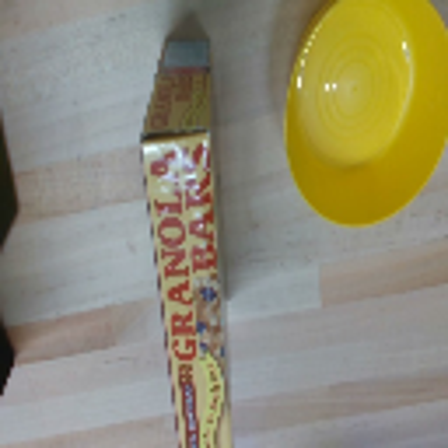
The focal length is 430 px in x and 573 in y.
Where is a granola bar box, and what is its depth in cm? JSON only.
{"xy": [194, 264], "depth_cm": 20.4}
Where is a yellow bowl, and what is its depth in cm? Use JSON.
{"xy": [372, 110], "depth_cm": 32.2}
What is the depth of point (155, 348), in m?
0.404
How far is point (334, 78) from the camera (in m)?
0.313
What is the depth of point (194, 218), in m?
0.194
